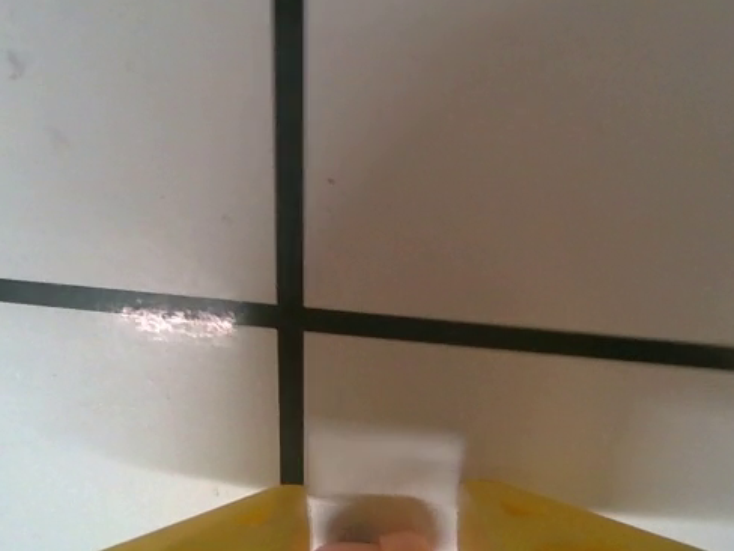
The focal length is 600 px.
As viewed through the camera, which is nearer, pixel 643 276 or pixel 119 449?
pixel 643 276

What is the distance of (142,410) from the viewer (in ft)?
0.315

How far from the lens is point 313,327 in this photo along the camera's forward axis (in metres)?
0.086

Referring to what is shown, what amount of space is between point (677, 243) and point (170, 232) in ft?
0.222

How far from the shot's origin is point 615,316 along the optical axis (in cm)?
8.1

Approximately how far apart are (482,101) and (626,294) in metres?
0.032

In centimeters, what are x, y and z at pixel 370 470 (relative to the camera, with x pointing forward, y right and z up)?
(9.6, 0.1, -3.2)

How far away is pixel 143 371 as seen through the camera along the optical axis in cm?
9.3

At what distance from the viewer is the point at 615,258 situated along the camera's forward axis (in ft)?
0.254

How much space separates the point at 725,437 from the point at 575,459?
22mm

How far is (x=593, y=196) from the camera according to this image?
0.075m

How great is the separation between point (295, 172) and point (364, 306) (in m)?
0.021

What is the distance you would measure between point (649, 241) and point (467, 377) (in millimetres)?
31

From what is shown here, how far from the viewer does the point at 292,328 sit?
0.087 meters

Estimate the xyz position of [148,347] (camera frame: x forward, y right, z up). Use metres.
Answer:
(0.091, -0.034, -0.011)

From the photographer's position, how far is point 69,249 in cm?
8.6

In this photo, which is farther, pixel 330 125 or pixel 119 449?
pixel 119 449

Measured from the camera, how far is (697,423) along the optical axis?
0.282 feet

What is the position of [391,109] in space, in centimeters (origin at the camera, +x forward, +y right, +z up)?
(7.3, 0.3, 2.0)
